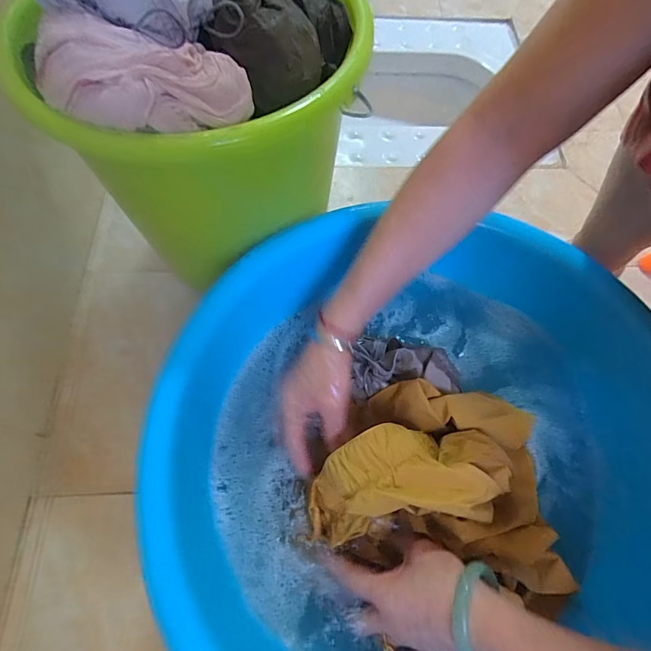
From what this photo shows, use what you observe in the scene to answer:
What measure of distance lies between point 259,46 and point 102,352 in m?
0.421

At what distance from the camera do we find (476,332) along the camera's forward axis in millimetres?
483

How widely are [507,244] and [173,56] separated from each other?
364mm

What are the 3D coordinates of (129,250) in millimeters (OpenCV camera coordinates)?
(-290, -110, 612)

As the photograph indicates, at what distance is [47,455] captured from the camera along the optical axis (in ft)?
1.616

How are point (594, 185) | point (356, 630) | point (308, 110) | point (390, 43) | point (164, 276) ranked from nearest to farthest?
1. point (308, 110)
2. point (356, 630)
3. point (164, 276)
4. point (594, 185)
5. point (390, 43)

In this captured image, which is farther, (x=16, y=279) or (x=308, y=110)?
(x=16, y=279)

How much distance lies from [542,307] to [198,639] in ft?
1.535

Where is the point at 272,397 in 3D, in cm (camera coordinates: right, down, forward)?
(-5.8, 7.9, 44.4)

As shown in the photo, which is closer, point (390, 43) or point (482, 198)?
point (482, 198)

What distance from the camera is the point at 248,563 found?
377 millimetres

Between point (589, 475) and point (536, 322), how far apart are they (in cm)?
17.8

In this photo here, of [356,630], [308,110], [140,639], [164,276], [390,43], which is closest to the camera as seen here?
[308,110]

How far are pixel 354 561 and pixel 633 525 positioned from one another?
27.8 cm

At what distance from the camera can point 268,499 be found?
405 millimetres

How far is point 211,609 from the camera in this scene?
33.7 cm

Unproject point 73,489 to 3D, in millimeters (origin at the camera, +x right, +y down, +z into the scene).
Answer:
(-291, 190, 478)

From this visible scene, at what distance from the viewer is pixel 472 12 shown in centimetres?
90.0

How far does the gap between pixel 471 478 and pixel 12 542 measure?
1.513 feet

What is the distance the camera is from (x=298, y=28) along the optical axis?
335mm

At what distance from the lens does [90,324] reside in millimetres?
562

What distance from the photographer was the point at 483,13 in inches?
35.31

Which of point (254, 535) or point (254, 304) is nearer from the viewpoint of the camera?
point (254, 535)
